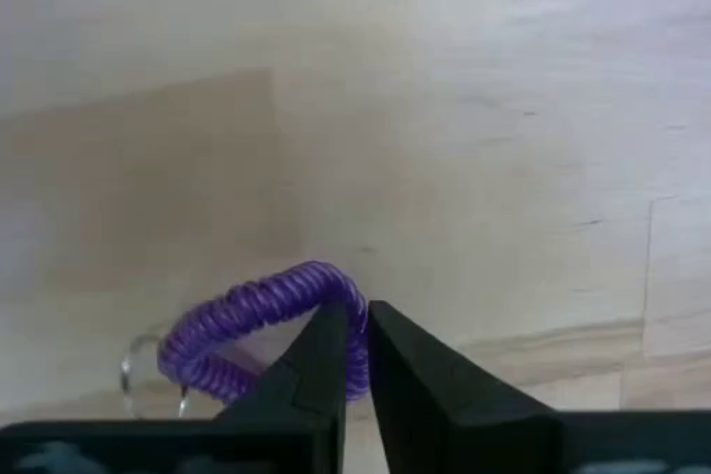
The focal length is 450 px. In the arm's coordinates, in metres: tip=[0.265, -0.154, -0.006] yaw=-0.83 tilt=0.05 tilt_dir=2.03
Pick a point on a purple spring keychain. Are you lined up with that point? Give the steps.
Purple spring keychain: pixel (254, 327)
Spot straight below the gripper: (364, 320)
Offset right in the picture ≈ -0.026 m
Offset up in the picture ≈ 0.002 m
Picture right, in the arm's axes = (cos(yaw), sin(yaw)) = (cos(-0.83), sin(-0.83)) = (0.675, -0.738)
Picture up, in the arm's axes = (-sin(yaw), cos(yaw)) = (0.738, 0.675)
Move = offset right × picture right + offset up × picture up = -0.026 × (0.675, -0.738) + 0.002 × (0.738, 0.675) = (-0.016, 0.021) m
New position = tip + move = (0.265, -0.154) + (-0.016, 0.021) = (0.249, -0.133) m
Distance to move = √((-0.016)² + 0.021²) = 0.026 m
Lined up (within 0.02 m)? 0.026 ≥ 0.02, so no
